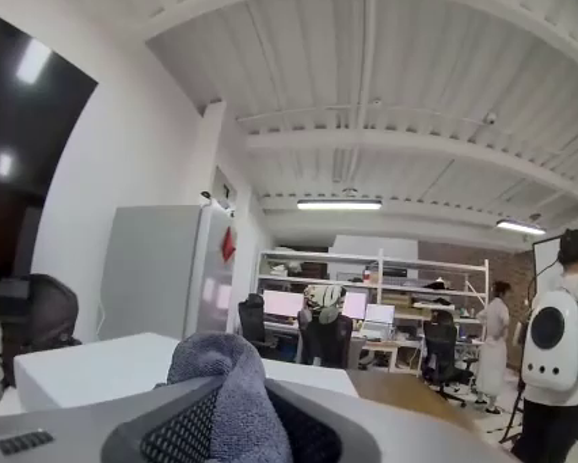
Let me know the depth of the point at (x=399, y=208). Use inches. 141.5 inches
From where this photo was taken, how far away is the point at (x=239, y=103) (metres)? 1.931 metres
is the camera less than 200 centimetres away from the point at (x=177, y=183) yes
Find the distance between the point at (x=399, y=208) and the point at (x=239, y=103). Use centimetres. 304.3 centimetres
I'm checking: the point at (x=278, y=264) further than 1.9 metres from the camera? yes
